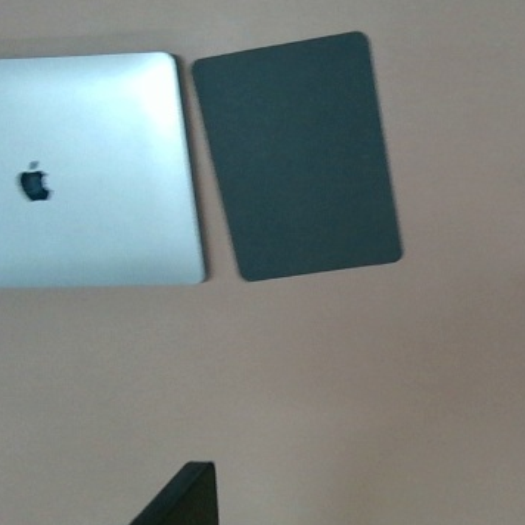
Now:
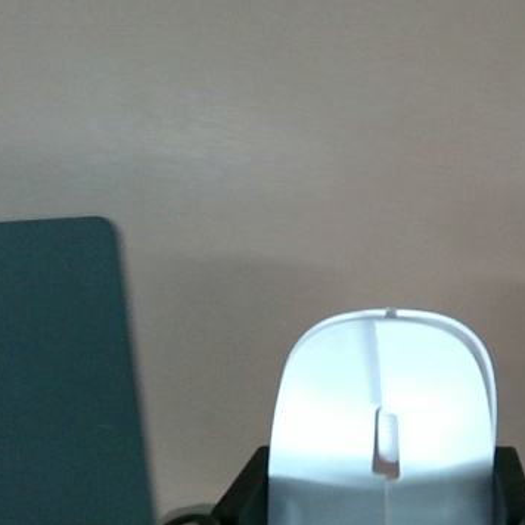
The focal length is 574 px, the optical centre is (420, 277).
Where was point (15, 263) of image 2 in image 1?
[310, 64]
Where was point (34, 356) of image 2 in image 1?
[323, 118]
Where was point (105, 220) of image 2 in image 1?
[359, 33]
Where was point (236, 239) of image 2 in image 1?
[434, 37]
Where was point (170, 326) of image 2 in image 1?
[398, 92]
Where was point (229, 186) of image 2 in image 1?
[428, 6]
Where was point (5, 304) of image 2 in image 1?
[305, 89]
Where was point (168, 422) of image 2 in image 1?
[399, 150]
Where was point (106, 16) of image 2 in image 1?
out of view
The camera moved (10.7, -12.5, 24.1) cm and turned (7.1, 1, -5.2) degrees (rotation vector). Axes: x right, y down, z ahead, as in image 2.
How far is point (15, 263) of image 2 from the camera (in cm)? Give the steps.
Match in image 1: (310, 64)
Lens distortion: small
With the camera's turn undone = (310, 64) rotated by (-7.1, -1, 5.2) degrees = (320, 132)
Parallax in x = 320 − 15 = 305 px
Pixels from centre = 320 − 420 = -100 px
Depth = (focal length × move right − pixels from centre × move ahead) / parallax = (574 × 10.7 − (-100) × 24.1) / 305 = (6141.8 − (-2410)) / 305 = 8551.8 / 305 = 28.0 cm
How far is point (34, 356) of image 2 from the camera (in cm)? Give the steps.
Match in image 1: (323, 118)
Lens distortion: small
With the camera's turn undone = (323, 118) rotated by (-7.1, -1, 5.2) degrees = (327, 184)
Parallax in x = 327 − 34 = 293 px
Pixels from centre = 327 − 420 = -93 px
Depth = (focal length × move right − pixels from centre × move ahead) / parallax = (574 × 10.7 − (-93) × 24.1) / 293 = (6141.8 − (-2241.3)) / 293 = 8383.1 / 293 = 28.6 cm
